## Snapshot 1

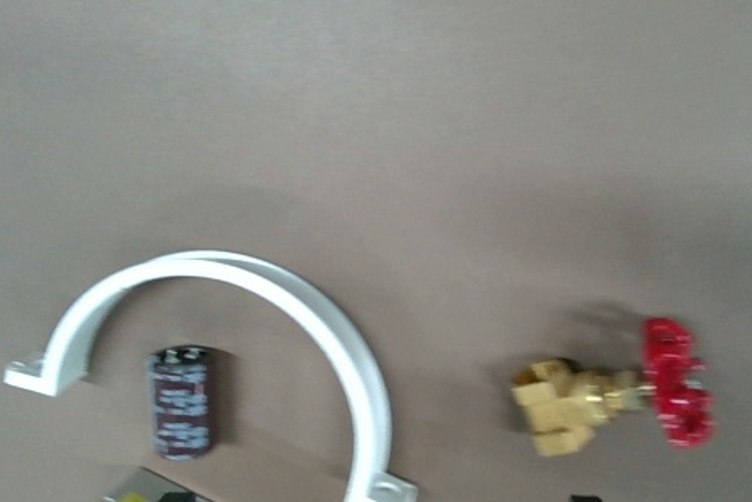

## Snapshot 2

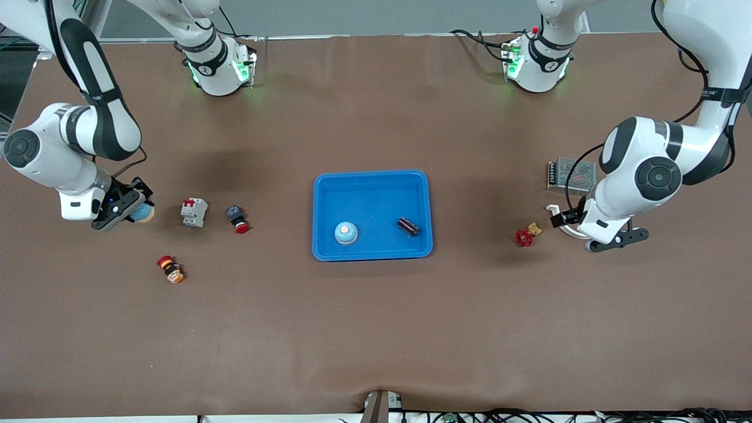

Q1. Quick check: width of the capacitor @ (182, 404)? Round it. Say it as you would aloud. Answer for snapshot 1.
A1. three centimetres

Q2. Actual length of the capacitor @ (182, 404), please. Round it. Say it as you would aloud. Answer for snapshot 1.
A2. five centimetres

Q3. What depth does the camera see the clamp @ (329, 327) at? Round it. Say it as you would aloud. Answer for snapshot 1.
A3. twenty-seven centimetres

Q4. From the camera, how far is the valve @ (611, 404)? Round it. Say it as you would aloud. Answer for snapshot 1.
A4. twenty-five centimetres

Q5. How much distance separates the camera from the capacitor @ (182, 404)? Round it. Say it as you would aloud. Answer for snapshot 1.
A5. twenty-eight centimetres

